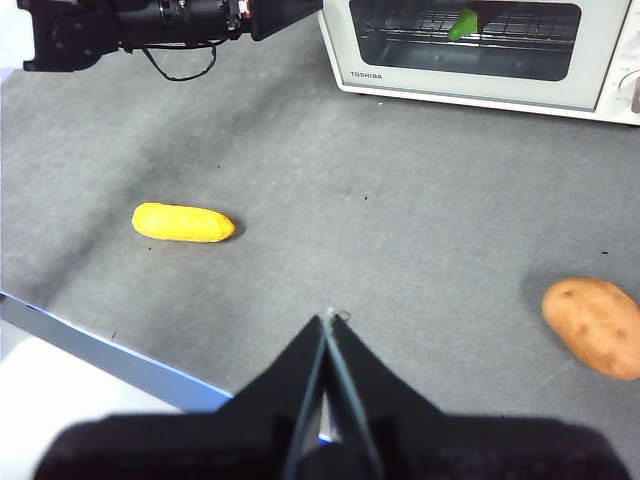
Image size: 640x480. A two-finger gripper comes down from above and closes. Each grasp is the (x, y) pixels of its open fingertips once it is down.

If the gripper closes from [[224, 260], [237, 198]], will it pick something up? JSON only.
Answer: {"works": false, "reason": "off_balance"}

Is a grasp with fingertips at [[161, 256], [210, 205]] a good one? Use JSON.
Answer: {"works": true}

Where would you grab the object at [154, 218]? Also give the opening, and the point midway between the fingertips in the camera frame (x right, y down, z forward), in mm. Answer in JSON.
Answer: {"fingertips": [[173, 255], [199, 205]], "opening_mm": 73, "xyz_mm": [-175, -11, 558]}

